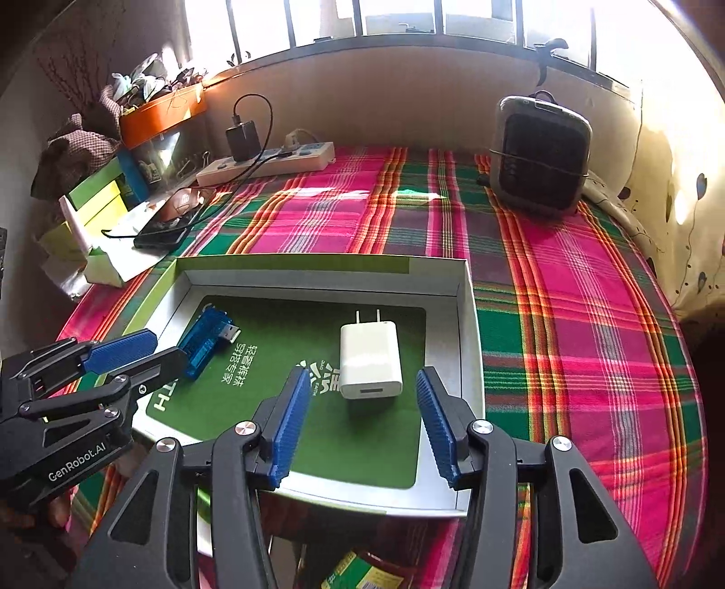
Suppose the white wall charger is pushed on its right side, camera view. Does it slide toward the dark heater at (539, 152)? Format: JSON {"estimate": "no"}
If a divider were set up midway between the white wall charger and the dark heater, which compartment would the dark heater end up in, from the camera's view: left or right? Format: JSON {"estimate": "right"}
Were the two exactly the same model, which would appear tinier in this gripper's view, the dark heater or the white wall charger? Format: JSON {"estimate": "the dark heater"}
Under the rule 'ignore the white wall charger unless it is the nearer of it and the dark heater to the lens', is the white wall charger ignored? Format: JSON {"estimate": "no"}
Working up from the photo's lower edge, would the white wall charger be met later than the dark heater? Format: JSON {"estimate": "no"}
